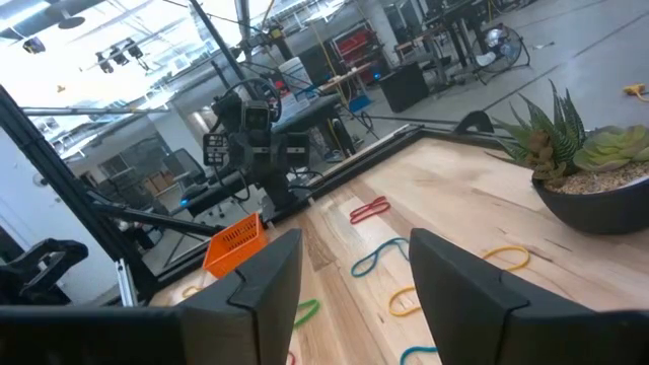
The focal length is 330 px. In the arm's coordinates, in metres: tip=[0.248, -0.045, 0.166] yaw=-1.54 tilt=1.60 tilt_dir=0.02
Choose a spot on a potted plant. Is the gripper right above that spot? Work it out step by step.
Potted plant: pixel (589, 166)
Where the gripper would land: below the image
Gap right in the image ≈ 0.184 m
Gap up in the image ≈ 0.175 m
Image right, in the arm's axes = (cos(yaw), sin(yaw)) = (cos(-1.54), sin(-1.54)) = (0.031, -1.000)
Image up, in the arm's axes = (-sin(yaw), cos(yaw)) = (1.000, 0.031)
Move = gap right × image right + gap up × image up = 0.184 × (0.031, -1.000) + 0.175 × (1.000, 0.031) = (0.181, -0.179) m
Goal = tip + move = (0.248, -0.045) + (0.181, -0.179) = (0.429, -0.224) m
Length of the move = √(0.181² + (-0.179)²) = 0.255 m
Lined up (within 0.02 m)? 0.255 ≥ 0.02, so no
